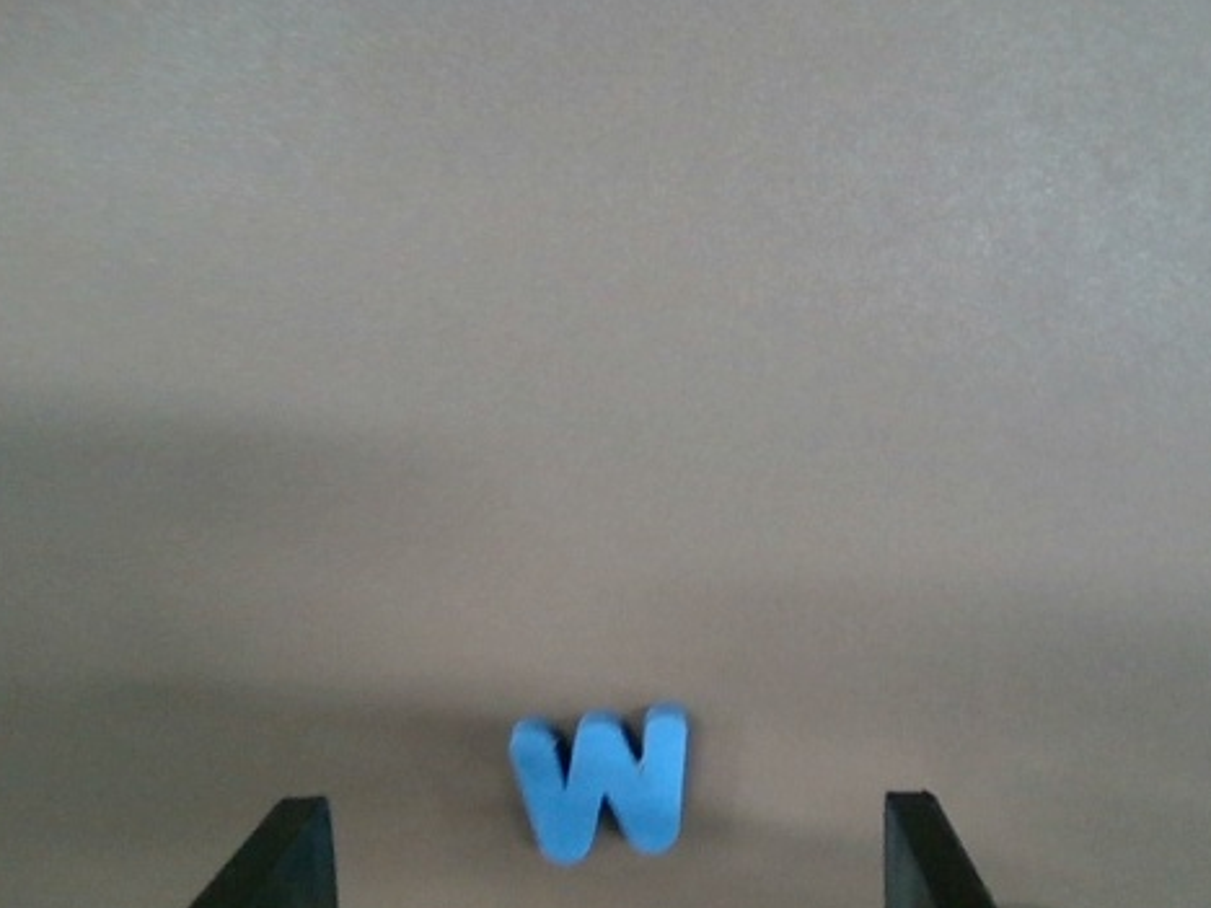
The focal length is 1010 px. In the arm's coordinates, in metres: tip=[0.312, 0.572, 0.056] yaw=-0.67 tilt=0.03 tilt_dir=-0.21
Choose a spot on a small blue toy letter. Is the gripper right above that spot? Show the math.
Small blue toy letter: pixel (604, 769)
Where the gripper would land: (618, 686)
Gap right in the picture ≈ -0.004 m
Gap up in the picture ≈ -0.016 m
Picture right, in the arm's axes = (cos(yaw), sin(yaw)) = (cos(-0.67), sin(-0.67)) = (0.784, -0.621)
Picture up, in the arm's axes = (-sin(yaw), cos(yaw)) = (0.621, 0.784)
Move = gap right × picture right + gap up × picture up = -0.004 × (0.784, -0.621) + (-0.016) × (0.621, 0.784) = (-0.013, -0.010) m
Goal = tip + move = (0.312, 0.572) + (-0.013, -0.010) = (0.299, 0.562) m
Distance to move = √((-0.013)² + (-0.010)²) = 0.016 m
Lined up (within 0.02 m)? 0.016 < 0.02, so yes
